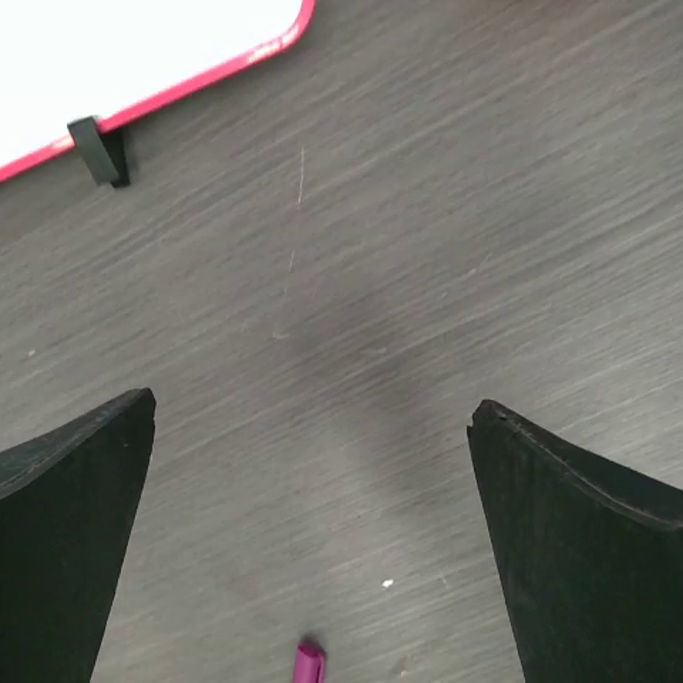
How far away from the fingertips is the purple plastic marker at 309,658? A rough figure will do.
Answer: Approximately 18 cm
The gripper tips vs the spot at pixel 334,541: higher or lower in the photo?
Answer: Higher
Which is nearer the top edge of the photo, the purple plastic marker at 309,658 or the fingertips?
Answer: The fingertips
